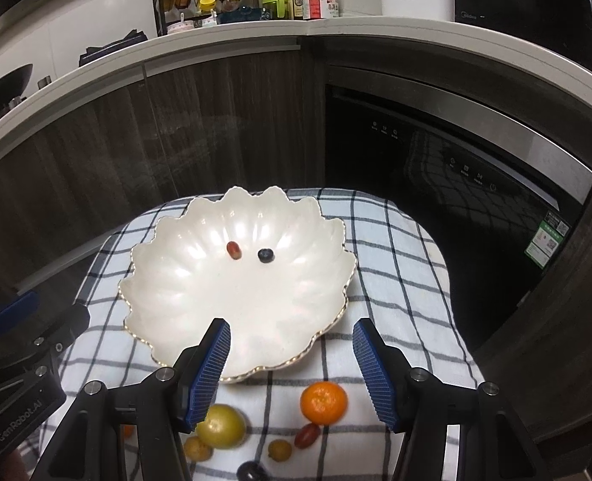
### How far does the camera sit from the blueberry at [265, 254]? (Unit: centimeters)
about 35.6 centimeters

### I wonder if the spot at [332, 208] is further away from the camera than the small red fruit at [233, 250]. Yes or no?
yes

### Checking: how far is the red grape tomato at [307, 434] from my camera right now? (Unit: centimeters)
about 19.1 centimeters

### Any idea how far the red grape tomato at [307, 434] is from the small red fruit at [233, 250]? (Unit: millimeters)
about 259 millimeters

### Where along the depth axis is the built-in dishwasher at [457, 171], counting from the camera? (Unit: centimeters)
about 36.7 centimeters

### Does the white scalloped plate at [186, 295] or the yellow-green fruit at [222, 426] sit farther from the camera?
the white scalloped plate

